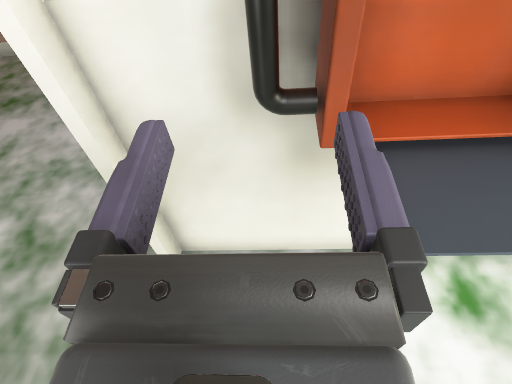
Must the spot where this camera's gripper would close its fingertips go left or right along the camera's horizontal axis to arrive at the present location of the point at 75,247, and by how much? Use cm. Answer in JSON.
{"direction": "left", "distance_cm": 4.8}

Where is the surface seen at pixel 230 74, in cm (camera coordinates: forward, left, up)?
(23.4, 1.9, 8.9)

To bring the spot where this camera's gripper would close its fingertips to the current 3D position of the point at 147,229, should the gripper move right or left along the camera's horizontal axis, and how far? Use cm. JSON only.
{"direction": "left", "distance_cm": 3.5}

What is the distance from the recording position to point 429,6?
0.559 ft

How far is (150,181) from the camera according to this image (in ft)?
0.360

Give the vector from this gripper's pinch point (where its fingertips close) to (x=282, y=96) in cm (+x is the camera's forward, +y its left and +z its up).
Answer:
(5.4, -1.8, 3.1)

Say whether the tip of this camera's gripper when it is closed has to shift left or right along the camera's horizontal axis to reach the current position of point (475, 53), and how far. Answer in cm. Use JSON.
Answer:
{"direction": "right", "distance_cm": 13.8}

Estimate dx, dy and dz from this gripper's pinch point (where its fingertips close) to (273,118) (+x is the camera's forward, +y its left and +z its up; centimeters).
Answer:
(13.7, -1.7, 3.8)

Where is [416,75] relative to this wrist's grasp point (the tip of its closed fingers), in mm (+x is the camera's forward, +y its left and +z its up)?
(75, -108, 51)

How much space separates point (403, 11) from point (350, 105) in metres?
0.062

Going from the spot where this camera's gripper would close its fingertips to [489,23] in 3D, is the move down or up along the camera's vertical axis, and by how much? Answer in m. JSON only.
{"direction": "up", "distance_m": 0.071}

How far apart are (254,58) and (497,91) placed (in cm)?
17.2

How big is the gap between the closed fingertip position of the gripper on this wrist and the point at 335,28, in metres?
0.064

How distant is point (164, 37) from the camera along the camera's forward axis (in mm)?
213

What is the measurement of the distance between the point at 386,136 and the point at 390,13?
0.228 ft

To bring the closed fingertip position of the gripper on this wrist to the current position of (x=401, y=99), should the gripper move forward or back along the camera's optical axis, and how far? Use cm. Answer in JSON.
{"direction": "forward", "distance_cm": 8.9}

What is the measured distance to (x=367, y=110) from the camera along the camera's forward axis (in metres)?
0.213

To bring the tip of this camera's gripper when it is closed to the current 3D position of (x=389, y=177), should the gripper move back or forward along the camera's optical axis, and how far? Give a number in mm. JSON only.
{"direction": "back", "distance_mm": 32}

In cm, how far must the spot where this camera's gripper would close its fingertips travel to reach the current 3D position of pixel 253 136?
15.6

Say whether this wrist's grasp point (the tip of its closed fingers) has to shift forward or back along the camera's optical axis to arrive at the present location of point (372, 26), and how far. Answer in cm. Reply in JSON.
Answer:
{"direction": "forward", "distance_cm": 5.1}
